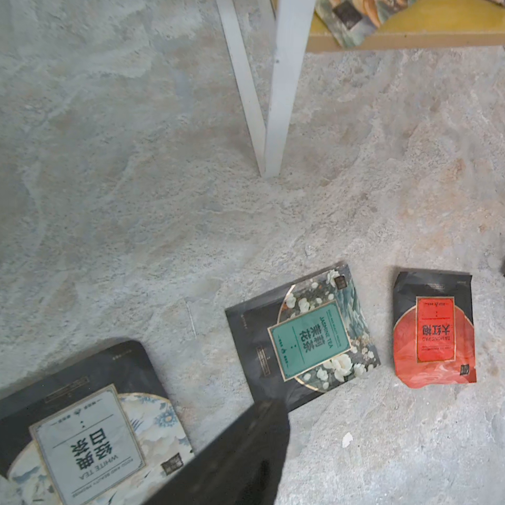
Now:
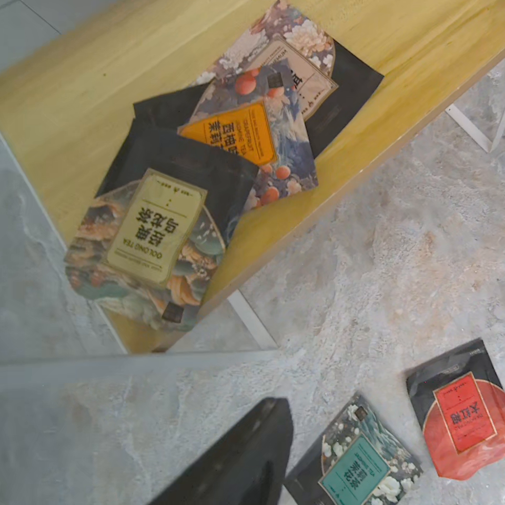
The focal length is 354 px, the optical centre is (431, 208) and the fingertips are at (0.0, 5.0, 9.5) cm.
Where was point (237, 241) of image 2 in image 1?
[425, 0]
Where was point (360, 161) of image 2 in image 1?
out of view
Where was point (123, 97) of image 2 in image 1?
out of view
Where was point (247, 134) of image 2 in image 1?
out of view
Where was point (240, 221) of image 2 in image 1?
out of view
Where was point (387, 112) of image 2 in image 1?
out of view
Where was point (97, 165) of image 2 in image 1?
out of view
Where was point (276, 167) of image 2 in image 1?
out of view
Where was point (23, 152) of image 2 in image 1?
out of view
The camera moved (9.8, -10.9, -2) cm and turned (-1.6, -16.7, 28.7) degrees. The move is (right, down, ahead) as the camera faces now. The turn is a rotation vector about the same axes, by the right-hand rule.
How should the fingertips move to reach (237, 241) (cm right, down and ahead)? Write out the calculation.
Same point in image 1: (425, 0)
Lens distortion: small
Without the rotation = (425, 0) rotated by (1.6, 16.7, -28.7) degrees = (422, -9)
Disparity in y = -9 - 241 = -250 px
Pixels from centre = -9 - 208 = -217 px
Depth = (focal length * move down - pixels from centre * move ahead) / disparity = (354 * (-10.9) - (-217) * (-2)) / (-250) = (-3858.6 - 434) / (-250) = -4292.6 / (-250) = 17.2 cm
Right of the camera: about -9.4 cm
Down from the camera: about 1.4 cm
From the fingertips = (right, down, depth) - fingertips = (-9.4, 1.4, 17.2) - (0.0, 5.0, 9.5) = (-9.4, -3.6, 7.7) cm
If I closed now, would that point be between the fingertips? no
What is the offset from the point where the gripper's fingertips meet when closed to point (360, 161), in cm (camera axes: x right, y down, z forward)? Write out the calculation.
Same point in image 1: out of view, so can't triangulate
Estimated depth: about 19.0 cm
Right of the camera: about -3.9 cm
Down from the camera: about -2.4 cm
From the fingertips = (right, down, depth) - fingertips = (-3.9, -2.4, 19.0) - (0.0, 5.0, 9.5) = (-3.9, -7.4, 9.5) cm
If I closed now, would that point be between the fingertips? no
